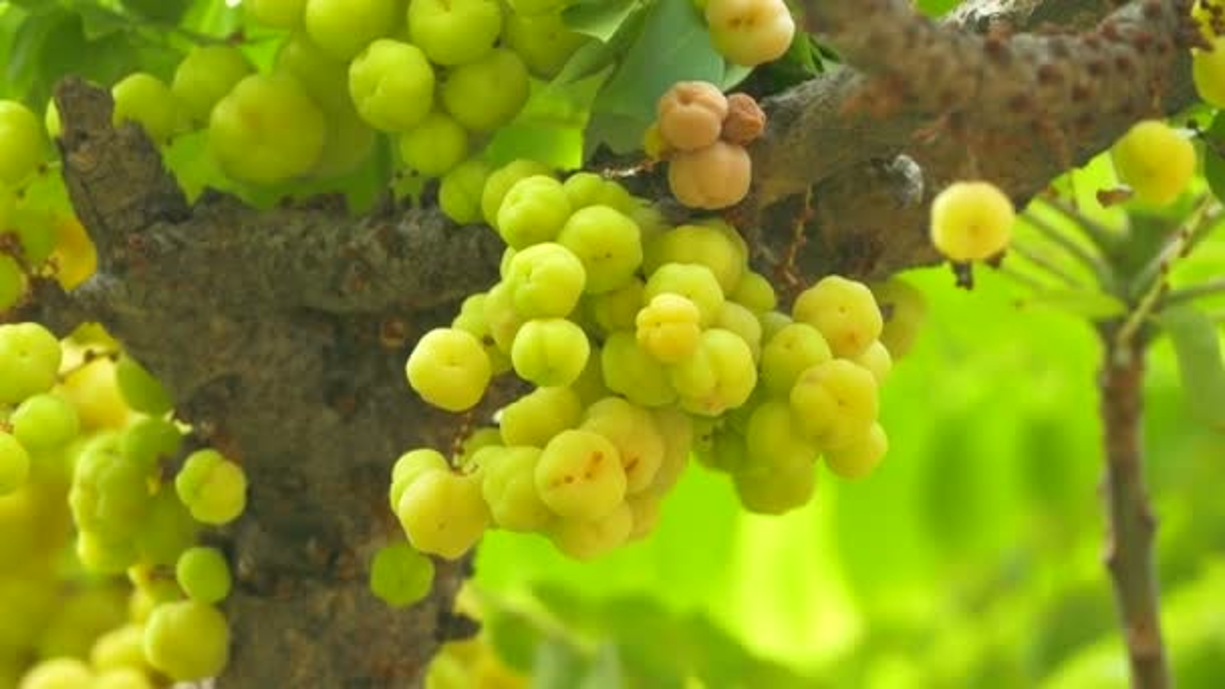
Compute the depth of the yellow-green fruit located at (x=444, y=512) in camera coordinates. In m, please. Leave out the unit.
0.61
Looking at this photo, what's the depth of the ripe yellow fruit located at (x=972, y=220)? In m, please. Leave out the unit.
0.53
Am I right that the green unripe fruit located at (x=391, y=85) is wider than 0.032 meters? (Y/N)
N
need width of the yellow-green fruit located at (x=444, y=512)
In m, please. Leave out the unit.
0.02
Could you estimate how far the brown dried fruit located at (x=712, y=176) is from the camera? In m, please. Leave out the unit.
0.61
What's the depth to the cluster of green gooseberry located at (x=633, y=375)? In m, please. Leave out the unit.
0.60
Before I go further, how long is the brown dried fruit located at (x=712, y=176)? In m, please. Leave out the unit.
0.02
